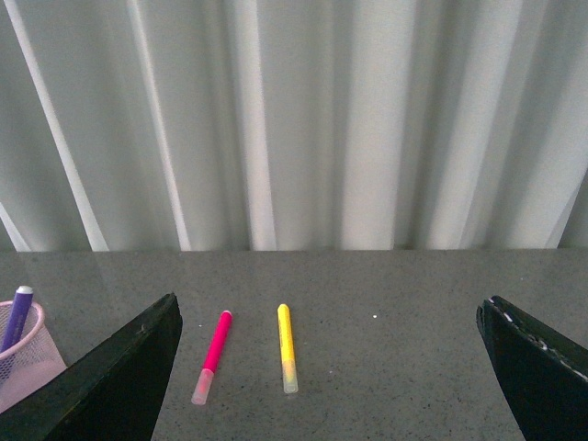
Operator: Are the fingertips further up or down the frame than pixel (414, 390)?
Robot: up
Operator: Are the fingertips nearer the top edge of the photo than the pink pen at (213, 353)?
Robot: yes
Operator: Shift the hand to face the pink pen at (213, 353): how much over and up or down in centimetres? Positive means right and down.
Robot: (-10.6, 28.3)
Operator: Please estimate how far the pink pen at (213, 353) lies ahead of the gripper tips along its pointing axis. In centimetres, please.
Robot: 22.6
